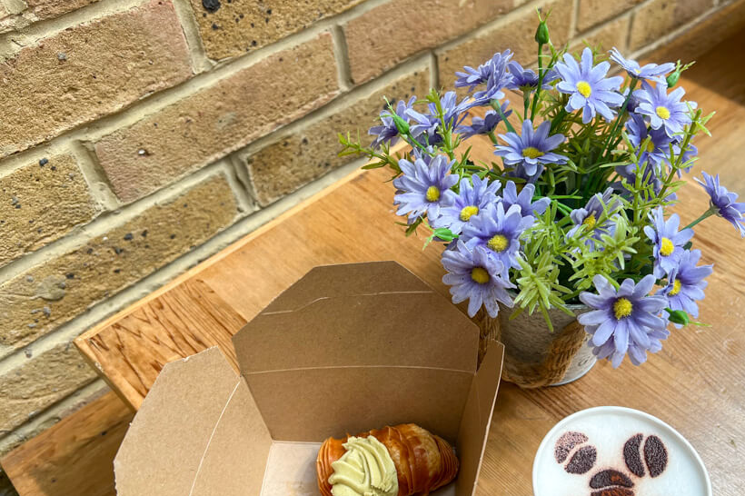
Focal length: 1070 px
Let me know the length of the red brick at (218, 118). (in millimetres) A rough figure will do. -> 194 millimeters
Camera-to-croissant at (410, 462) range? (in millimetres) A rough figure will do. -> 646 millimeters
